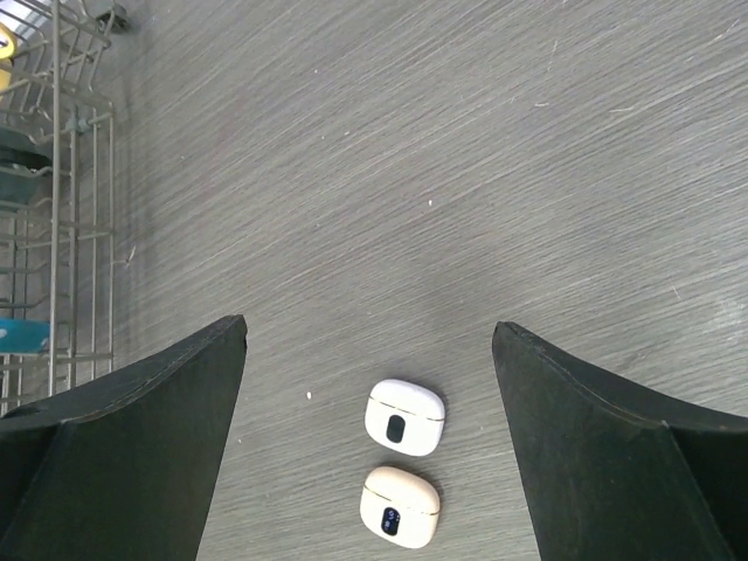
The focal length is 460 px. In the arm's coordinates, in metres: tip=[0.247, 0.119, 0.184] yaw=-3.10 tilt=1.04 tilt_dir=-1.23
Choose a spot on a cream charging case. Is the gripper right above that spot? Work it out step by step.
Cream charging case: at (401, 505)
Where the gripper would land: (487, 330)
Error right in the picture ≈ -0.052 m
Error up in the picture ≈ -0.112 m
Picture right, in the arm's axes = (cos(yaw), sin(yaw)) = (cos(-3.10), sin(-3.10)) = (-0.999, -0.042)
Picture up, in the arm's axes = (-sin(yaw), cos(yaw)) = (0.042, -0.999)
Move = error right × picture right + error up × picture up = -0.052 × (-0.999, -0.042) + (-0.112) × (0.042, -0.999) = (0.047, 0.114) m
Goal = tip + move = (0.247, 0.119) + (0.047, 0.114) = (0.294, 0.233) m
Distance to move = √(0.047² + 0.114²) = 0.123 m
Lined up (within 0.02 m)? 0.123 ≥ 0.02, so no
